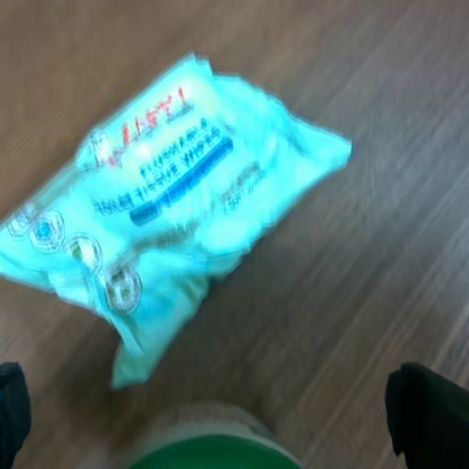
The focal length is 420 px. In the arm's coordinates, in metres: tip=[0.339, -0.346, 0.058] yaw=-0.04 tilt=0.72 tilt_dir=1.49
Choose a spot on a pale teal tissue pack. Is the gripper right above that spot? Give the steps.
Pale teal tissue pack: at (154, 196)
Where the gripper would land: (203, 370)
Gap right in the picture ≈ -0.018 m
Gap up in the picture ≈ 0.059 m
Picture right, in the arm's axes = (cos(yaw), sin(yaw)) = (cos(-0.04), sin(-0.04)) = (0.999, -0.040)
Picture up, in the arm's axes = (-sin(yaw), cos(yaw)) = (0.040, 0.999)
Move = gap right × picture right + gap up × picture up = -0.018 × (0.999, -0.040) + 0.059 × (0.040, 0.999) = (-0.016, 0.060) m
Goal = tip + move = (0.339, -0.346) + (-0.016, 0.060) = (0.323, -0.286) m
Length of the move = √((-0.016)² + 0.060²) = 0.062 m
Lined up (within 0.02 m)? 0.062 ≥ 0.02, so no
